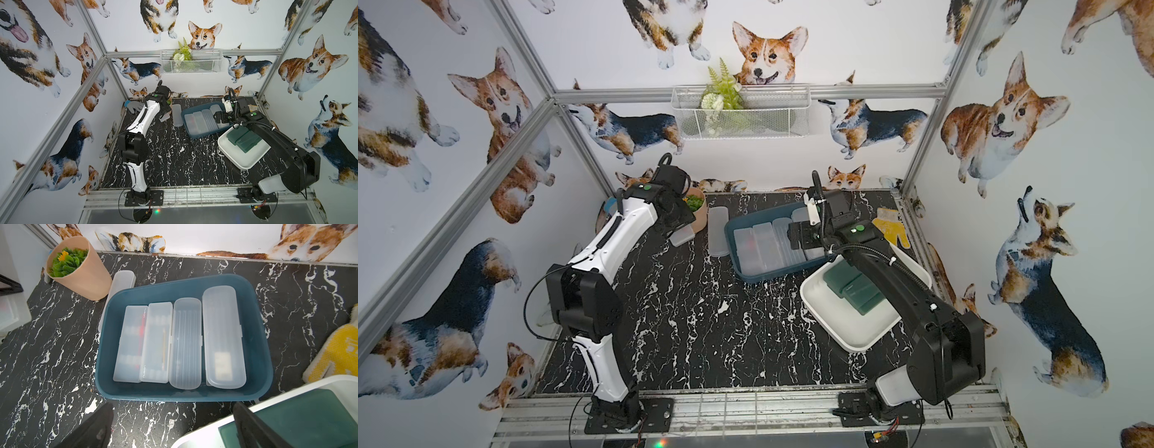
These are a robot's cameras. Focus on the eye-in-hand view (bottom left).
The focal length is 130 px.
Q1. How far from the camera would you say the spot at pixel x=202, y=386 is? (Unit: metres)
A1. Looks like 0.277 m.

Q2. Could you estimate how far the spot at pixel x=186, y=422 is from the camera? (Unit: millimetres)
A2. Depth: 278 mm.

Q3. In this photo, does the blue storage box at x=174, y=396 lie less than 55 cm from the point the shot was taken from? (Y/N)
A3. Y.

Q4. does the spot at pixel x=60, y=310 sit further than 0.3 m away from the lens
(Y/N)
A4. Y.

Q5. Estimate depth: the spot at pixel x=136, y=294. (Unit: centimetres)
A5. The spot at pixel x=136, y=294 sits about 33.3 cm away.

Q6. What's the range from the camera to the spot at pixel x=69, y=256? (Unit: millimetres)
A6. Approximately 318 mm.

